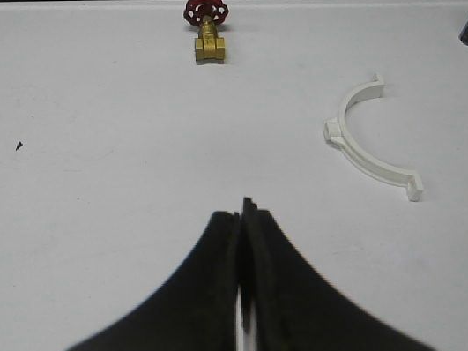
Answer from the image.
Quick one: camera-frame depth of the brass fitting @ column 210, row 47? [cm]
It's roughly 48.1 cm from the lens.

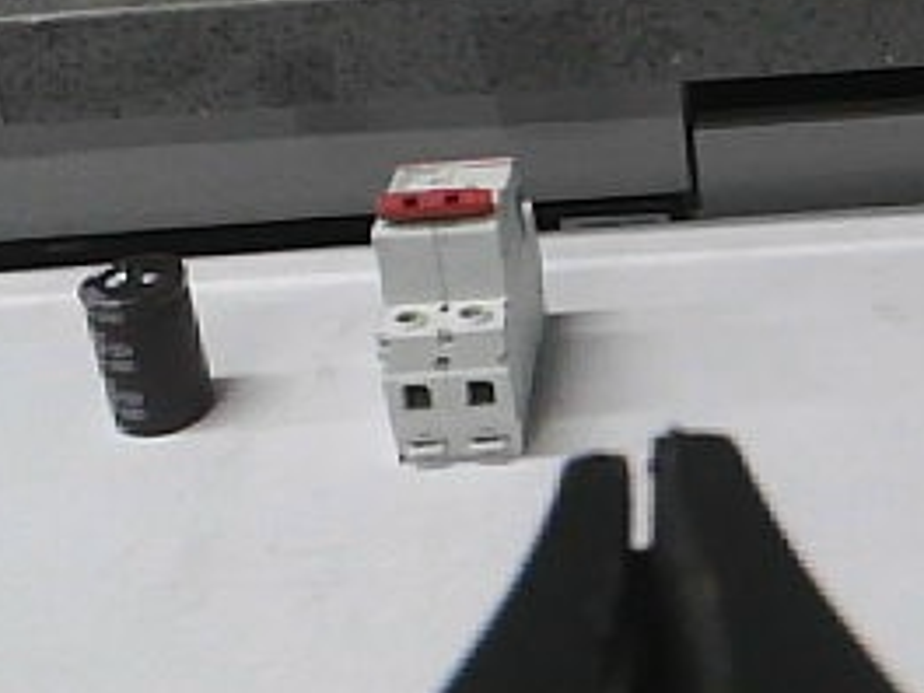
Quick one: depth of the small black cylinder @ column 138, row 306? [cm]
It's roughly 49.1 cm from the lens.

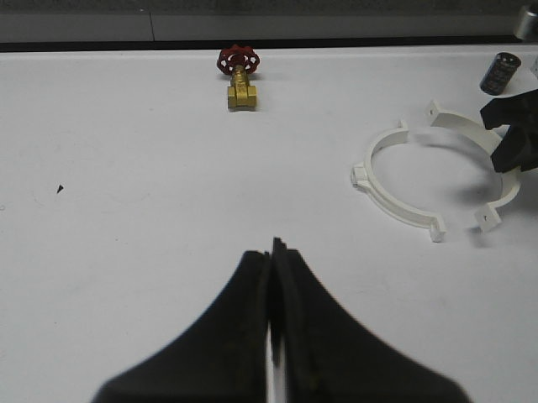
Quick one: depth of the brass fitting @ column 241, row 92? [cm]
It's roughly 48.1 cm from the lens.

